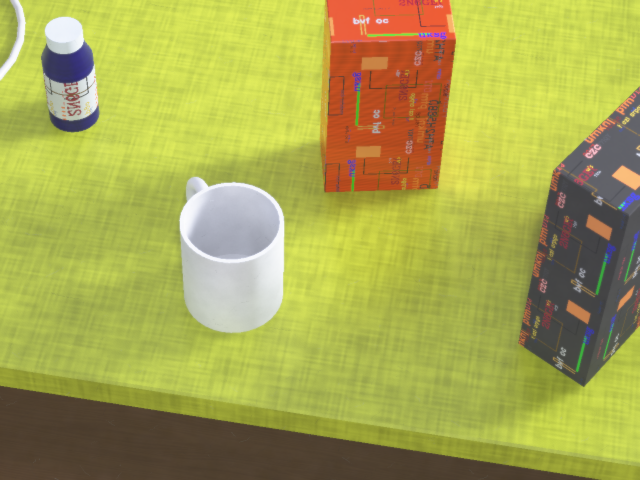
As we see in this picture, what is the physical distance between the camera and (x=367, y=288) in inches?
52.04

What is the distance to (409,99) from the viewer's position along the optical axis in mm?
1303

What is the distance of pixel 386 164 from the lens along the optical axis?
136.1 centimetres

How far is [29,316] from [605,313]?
0.444 metres

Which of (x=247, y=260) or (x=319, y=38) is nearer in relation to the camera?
(x=247, y=260)

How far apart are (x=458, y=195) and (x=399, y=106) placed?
0.381ft

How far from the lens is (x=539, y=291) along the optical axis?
4.034 ft

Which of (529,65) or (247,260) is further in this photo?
(529,65)

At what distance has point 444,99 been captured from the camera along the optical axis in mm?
1306

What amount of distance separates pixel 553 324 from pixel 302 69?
36.9 cm

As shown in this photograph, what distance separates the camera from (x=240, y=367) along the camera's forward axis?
127.1cm

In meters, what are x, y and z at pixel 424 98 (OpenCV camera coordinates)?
(0.082, -0.111, 1.303)

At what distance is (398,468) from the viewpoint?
2053 millimetres

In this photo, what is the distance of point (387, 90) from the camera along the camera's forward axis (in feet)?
4.244

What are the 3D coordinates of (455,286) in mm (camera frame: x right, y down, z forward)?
(108, 37, 1325)

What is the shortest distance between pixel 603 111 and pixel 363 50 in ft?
0.954

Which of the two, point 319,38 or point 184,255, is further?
point 319,38
